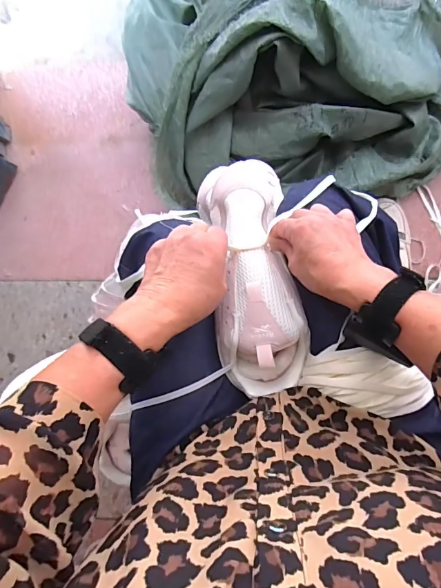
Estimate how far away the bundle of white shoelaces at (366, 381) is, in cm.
39.4
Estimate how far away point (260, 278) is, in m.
0.397
